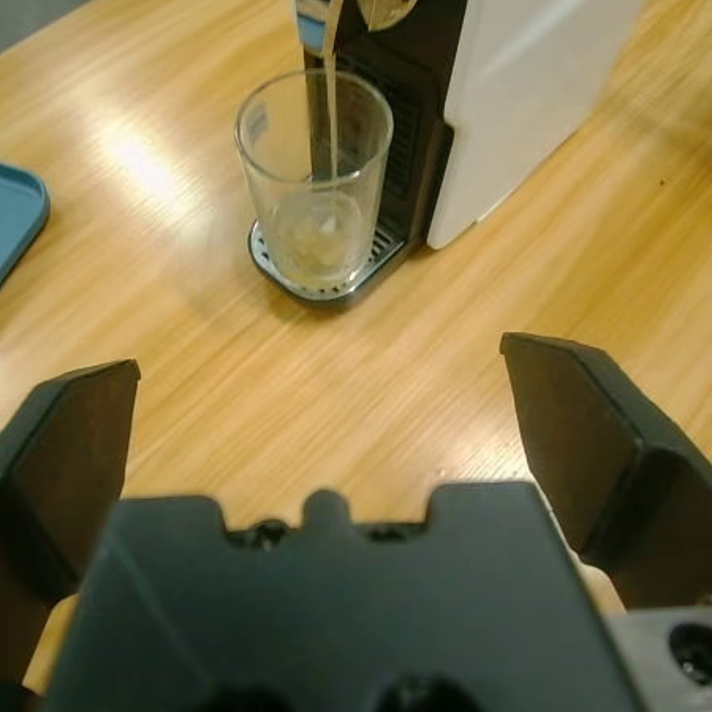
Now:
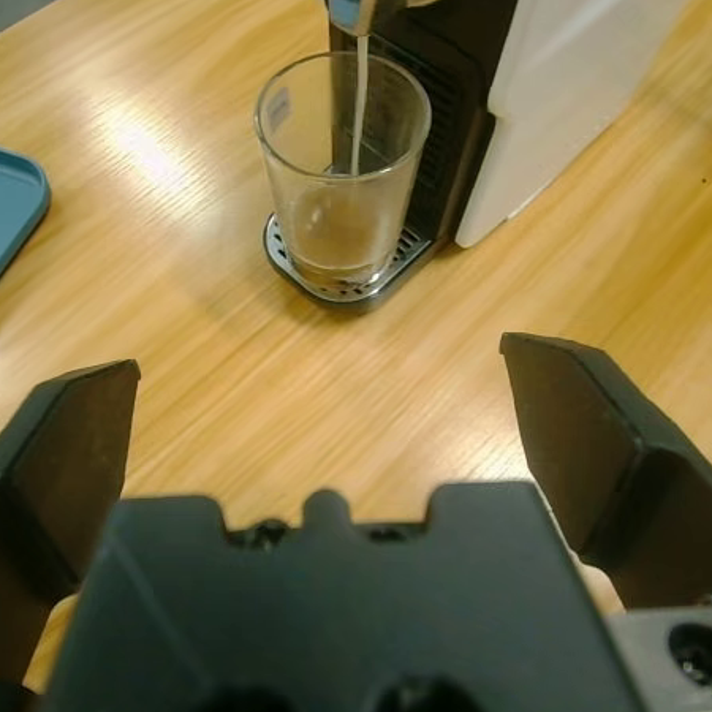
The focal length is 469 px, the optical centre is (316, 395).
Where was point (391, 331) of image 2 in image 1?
[369, 327]
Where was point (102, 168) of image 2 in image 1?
[98, 180]
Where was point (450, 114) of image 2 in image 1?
[412, 125]
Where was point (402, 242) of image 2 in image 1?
[376, 244]
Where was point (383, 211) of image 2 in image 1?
[357, 213]
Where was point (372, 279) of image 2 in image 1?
[349, 278]
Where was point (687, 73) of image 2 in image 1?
[648, 83]
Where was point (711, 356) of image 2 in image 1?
[667, 346]
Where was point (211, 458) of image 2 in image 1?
[201, 446]
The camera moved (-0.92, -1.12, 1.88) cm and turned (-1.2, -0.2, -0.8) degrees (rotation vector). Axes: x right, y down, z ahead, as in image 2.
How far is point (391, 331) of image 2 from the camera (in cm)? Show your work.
Same point in image 1: (369, 327)
Lens distortion: small
Corrected for the turn = (369, 327) rotated by (1.2, 0.2, 0.8) degrees = (372, 318)
Disparity in x = 372 - 391 = -19 px
Pixels from centre = 372 - 316 = 56 px
Depth = (focal length · move right - pixels from centre · move ahead) / disparity = (469 · (-0.92) - 56 · 1.88) / (-19) = (-431.48 - 105.28) / (-19) = -536.76 / (-19) = 28.3 cm
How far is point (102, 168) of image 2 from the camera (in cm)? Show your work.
Same point in image 1: (98, 180)
Lens distortion: small
Corrected for the turn = (98, 180) rotated by (1.2, 0.2, 0.8) degrees = (101, 165)
Disparity in y = 165 - 168 = -3 px, too small to triangulate
Estimated depth ≈ 33.1 cm
